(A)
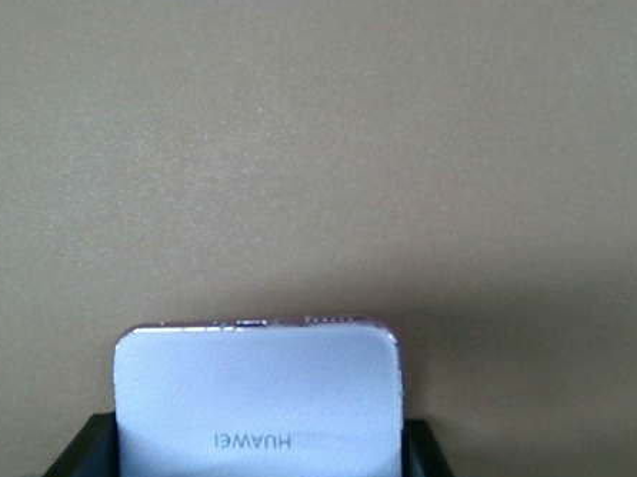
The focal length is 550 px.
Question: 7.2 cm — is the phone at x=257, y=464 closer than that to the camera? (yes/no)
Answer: No.

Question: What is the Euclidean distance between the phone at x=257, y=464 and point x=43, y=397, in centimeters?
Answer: 7.0 cm.

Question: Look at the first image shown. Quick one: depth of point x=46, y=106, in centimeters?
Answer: 16.1 cm.

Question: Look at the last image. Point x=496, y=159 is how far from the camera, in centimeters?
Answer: 15.6 cm.

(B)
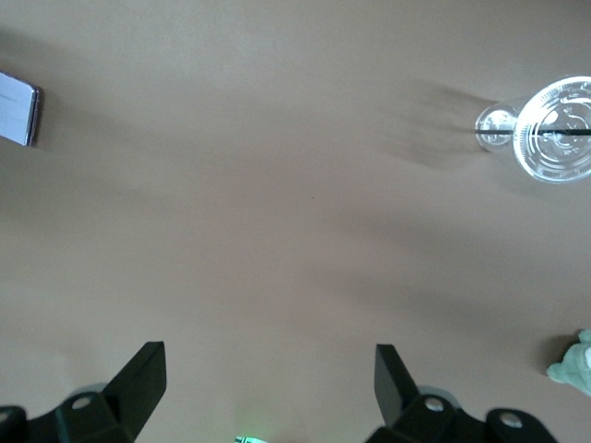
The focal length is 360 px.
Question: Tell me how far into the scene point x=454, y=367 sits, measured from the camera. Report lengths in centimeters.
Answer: 57.8 cm.

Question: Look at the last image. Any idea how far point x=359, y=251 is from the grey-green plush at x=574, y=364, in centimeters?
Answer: 35.6 cm.

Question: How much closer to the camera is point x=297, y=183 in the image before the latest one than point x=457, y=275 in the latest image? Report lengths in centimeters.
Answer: 37.4 cm.

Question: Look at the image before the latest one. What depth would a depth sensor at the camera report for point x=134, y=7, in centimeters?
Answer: 16.1 cm.

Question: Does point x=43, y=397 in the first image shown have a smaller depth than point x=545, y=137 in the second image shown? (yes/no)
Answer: Yes.

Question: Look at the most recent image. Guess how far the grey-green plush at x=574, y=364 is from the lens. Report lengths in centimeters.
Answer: 52.1 cm.

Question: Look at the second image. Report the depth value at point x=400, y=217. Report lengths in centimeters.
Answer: 51.2 cm.

